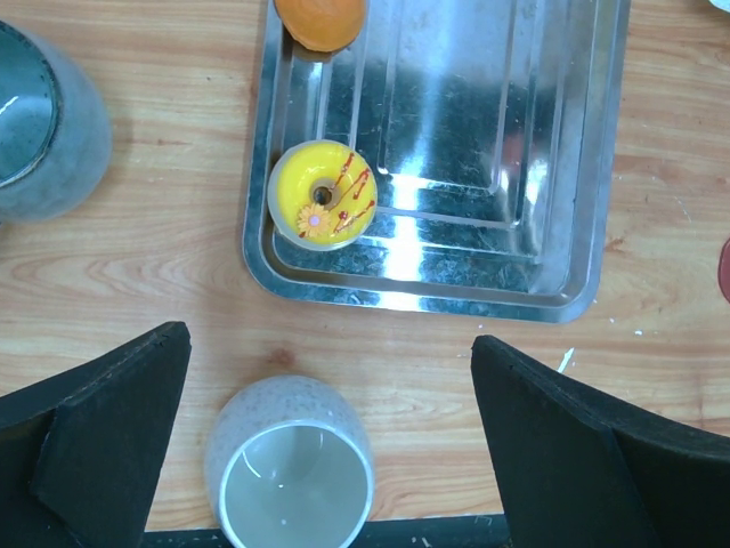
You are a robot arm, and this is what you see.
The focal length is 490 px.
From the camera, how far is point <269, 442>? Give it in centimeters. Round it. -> 32 cm
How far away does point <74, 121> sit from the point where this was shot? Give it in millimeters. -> 222 mm
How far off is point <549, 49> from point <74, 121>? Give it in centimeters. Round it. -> 32 cm
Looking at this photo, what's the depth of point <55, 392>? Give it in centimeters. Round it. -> 9 cm
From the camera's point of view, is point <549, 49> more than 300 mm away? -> yes
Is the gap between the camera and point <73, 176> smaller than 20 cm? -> no
